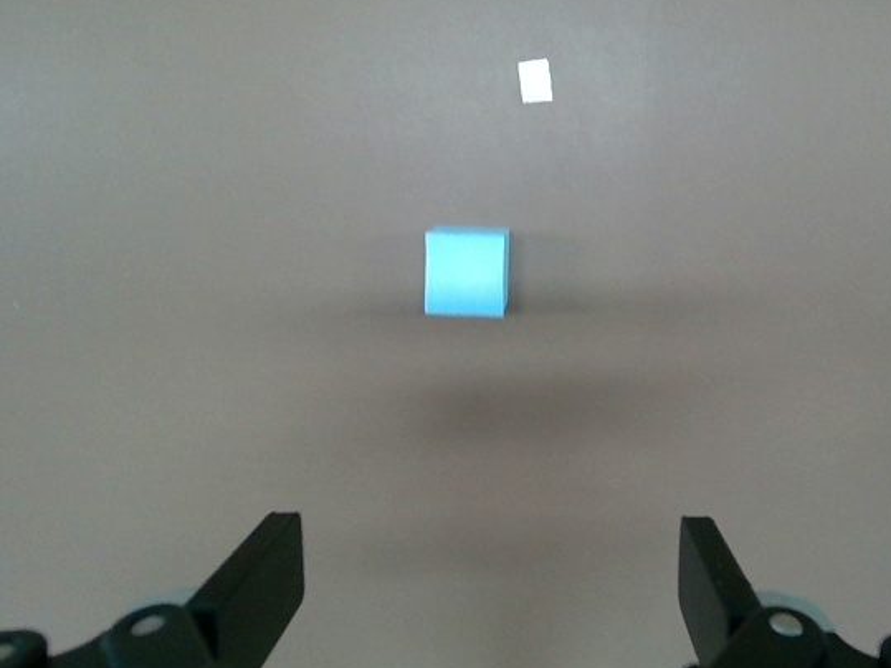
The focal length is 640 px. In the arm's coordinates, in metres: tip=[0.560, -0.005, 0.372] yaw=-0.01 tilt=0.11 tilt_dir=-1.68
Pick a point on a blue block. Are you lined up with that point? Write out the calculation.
Blue block: at (465, 273)
Going straight down, the gripper lands at: (526, 273)
Gap right in the picture ~ -0.043 m
Gap up in the picture ~ 0.011 m
Picture right, in the arm's axes = (cos(yaw), sin(yaw)) = (cos(-0.01), sin(-0.01)) = (1.000, -0.010)
Picture up, in the arm's axes = (-sin(yaw), cos(yaw)) = (0.010, 1.000)
Move = gap right * picture right + gap up * picture up = -0.043 * (1.000, -0.010) + 0.011 * (0.010, 1.000) = (-0.043, 0.011) m
Target = tip + move = (0.560, -0.005) + (-0.043, 0.011) = (0.517, 0.006) m
Length of the move = sqrt((-0.043)**2 + 0.011**2) = 0.044 m
Lined up (within 0.02 m)? 0.044 >= 0.02, so no
